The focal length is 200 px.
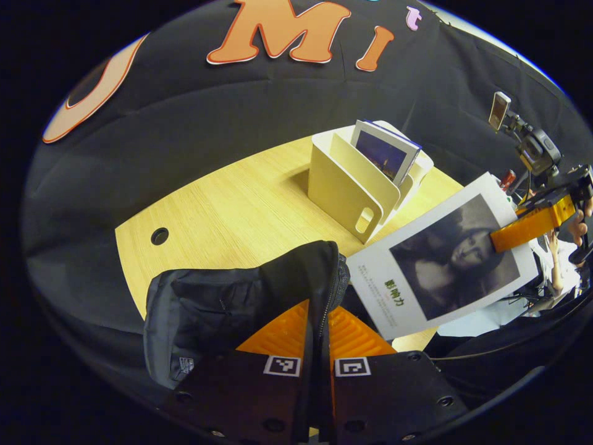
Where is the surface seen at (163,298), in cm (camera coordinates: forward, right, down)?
(26.9, -24.2, 15.0)

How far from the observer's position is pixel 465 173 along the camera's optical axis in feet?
3.285

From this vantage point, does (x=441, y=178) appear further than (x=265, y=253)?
Yes

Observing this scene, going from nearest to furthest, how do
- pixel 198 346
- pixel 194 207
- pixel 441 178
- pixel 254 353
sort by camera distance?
pixel 254 353 → pixel 198 346 → pixel 194 207 → pixel 441 178

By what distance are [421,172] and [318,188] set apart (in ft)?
1.067

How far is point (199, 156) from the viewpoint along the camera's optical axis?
51.0 centimetres

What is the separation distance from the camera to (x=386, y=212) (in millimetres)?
458

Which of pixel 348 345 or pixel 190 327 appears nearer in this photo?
pixel 348 345

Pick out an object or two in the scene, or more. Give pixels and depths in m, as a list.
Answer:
- cream bookshelf (348, 194): 0.408 m
- black cloth wall (219, 117): 0.439 m
- light wooden table (231, 204): 0.521 m
- black schoolbag (219, 303): 0.292 m

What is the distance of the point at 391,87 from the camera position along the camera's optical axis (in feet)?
1.942

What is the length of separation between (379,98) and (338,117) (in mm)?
234

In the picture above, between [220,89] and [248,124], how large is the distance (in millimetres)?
178

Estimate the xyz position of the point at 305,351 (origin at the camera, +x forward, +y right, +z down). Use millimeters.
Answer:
(76, 3, 70)

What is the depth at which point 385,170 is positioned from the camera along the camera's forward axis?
42.8cm

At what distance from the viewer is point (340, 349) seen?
0.251 feet

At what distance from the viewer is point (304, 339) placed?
3.47 inches

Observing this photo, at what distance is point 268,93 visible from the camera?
0.455m

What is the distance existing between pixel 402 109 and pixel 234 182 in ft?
3.094
